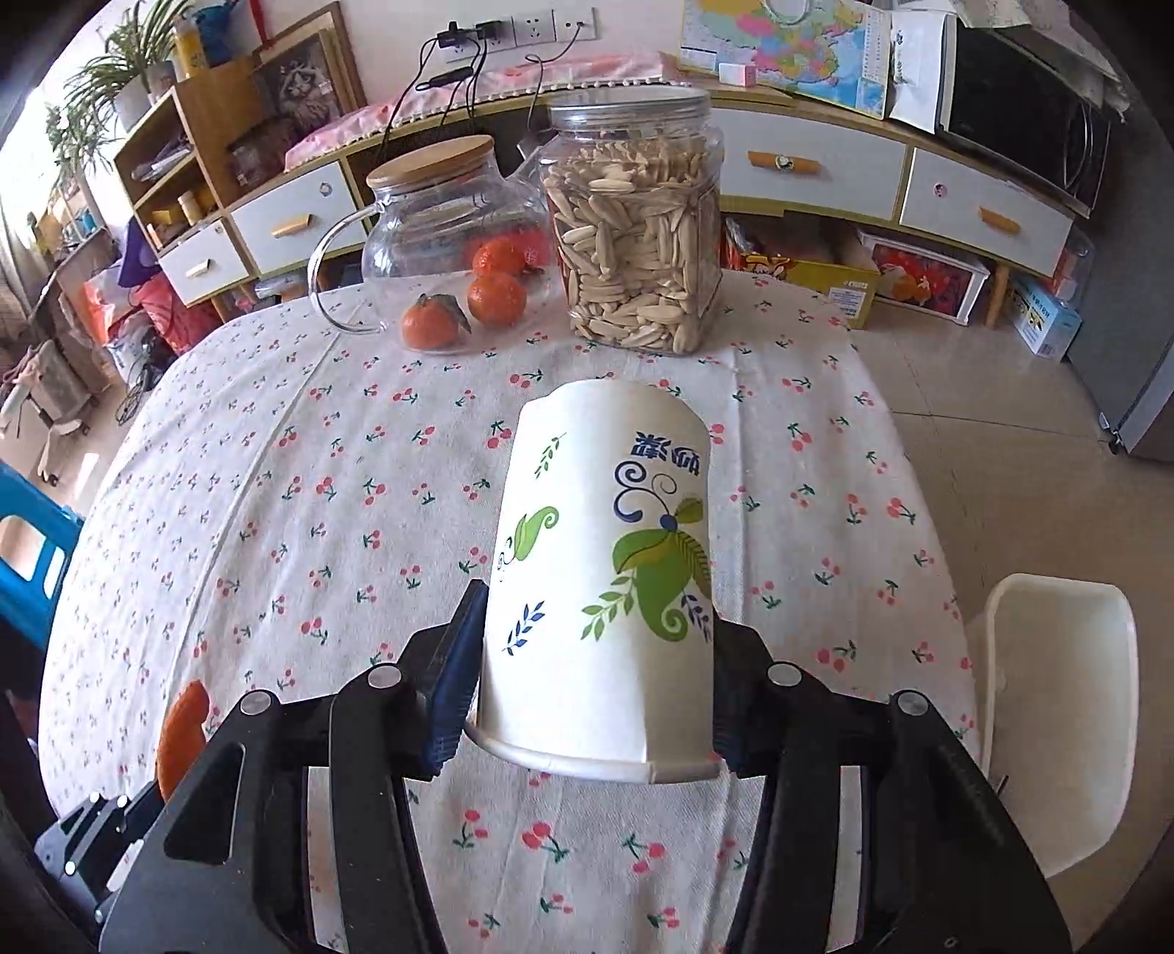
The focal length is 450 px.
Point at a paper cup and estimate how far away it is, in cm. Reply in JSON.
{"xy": [596, 664], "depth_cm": 7.3}
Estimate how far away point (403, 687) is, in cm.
7.0
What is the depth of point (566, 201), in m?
0.199
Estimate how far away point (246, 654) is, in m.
0.178
